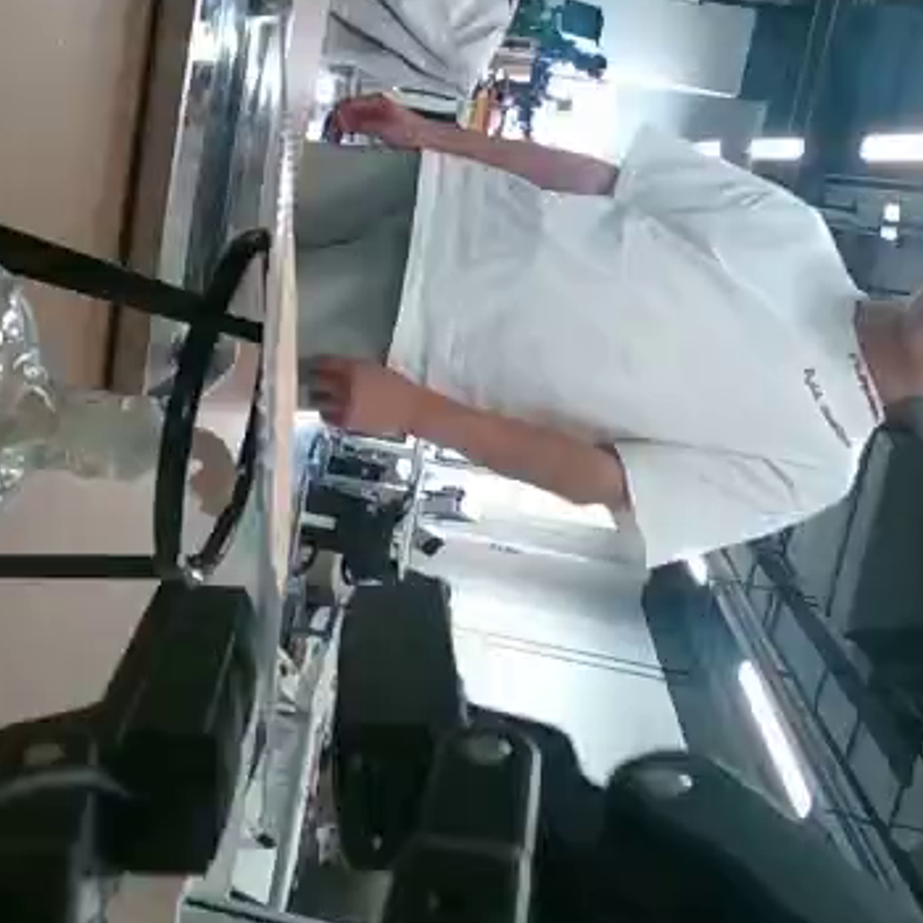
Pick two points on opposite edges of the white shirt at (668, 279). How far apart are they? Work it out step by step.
Actual span ≈ 40.3 cm
Endpoints: (557, 426), (749, 174)
Apparent span = √((749 - 557)² + (426 - 174)²) = 317 px
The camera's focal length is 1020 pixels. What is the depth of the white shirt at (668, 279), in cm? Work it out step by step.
Depth = focal length × actual span / apparent span = 1020 × 40.3 / 317 = 129.7 cm
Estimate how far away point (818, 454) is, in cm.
121.3
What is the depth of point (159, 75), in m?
0.480
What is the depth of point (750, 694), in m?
5.468
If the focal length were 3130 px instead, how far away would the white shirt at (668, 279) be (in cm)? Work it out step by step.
Depth = focal length × actual span / apparent span = 3130 × 40.3 / 317 = 397.9 cm
